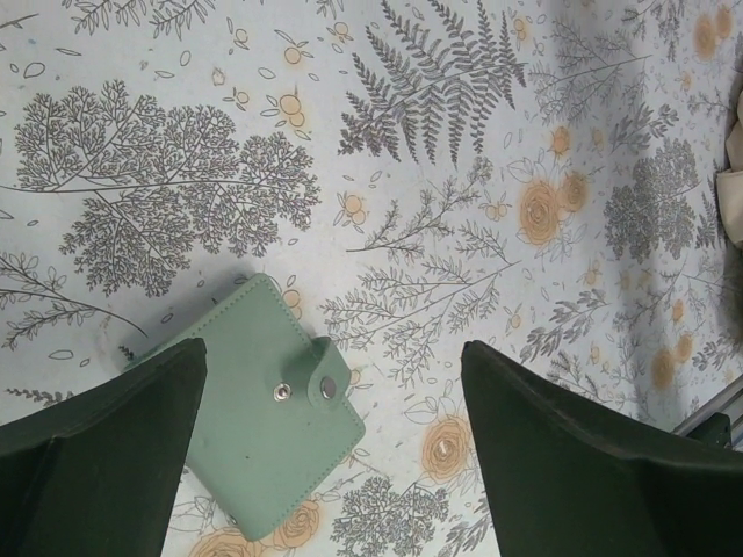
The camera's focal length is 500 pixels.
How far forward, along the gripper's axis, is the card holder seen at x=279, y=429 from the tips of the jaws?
1.7 cm.

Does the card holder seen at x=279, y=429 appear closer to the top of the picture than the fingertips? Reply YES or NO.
NO.

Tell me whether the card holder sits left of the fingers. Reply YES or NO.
YES.

